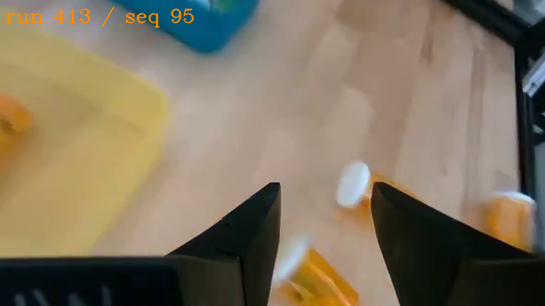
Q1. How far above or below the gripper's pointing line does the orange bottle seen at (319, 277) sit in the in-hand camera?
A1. Go 13.6 centimeters down.

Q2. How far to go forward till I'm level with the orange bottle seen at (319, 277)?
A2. I'd say 10.3 centimeters.

